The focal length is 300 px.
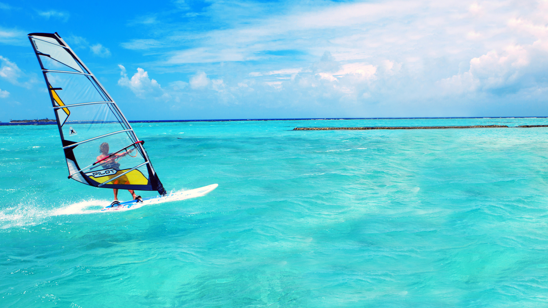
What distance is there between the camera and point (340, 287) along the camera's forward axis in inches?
207

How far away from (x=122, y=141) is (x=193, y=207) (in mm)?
3073

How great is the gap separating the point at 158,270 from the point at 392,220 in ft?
20.2

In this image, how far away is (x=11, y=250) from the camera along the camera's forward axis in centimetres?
676

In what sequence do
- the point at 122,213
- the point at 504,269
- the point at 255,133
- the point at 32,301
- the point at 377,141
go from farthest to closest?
the point at 255,133 → the point at 377,141 → the point at 122,213 → the point at 504,269 → the point at 32,301

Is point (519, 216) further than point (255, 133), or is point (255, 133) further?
point (255, 133)

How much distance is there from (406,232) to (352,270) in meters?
2.54

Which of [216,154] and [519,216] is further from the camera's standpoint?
[216,154]

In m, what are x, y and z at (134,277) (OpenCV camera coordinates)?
(-2.58, 2.28, 5.59)

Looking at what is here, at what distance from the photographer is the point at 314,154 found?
24.4 meters

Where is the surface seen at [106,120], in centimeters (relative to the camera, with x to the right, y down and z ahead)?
(-449, -90, 811)

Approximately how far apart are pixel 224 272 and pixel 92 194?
9727mm

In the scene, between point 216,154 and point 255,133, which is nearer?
point 216,154

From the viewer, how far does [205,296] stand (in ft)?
16.4

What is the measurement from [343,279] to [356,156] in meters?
18.3

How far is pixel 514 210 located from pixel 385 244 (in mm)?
5518

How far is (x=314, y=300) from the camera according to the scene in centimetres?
490

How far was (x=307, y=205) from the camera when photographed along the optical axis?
1025 centimetres

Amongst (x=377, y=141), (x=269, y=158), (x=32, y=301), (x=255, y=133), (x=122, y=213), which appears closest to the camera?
(x=32, y=301)

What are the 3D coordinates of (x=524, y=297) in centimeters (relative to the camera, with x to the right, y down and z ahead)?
(408, 235, 493)

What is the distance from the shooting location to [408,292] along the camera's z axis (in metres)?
5.11

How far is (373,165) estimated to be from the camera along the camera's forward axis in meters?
18.1

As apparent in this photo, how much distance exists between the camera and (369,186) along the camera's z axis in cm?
1281
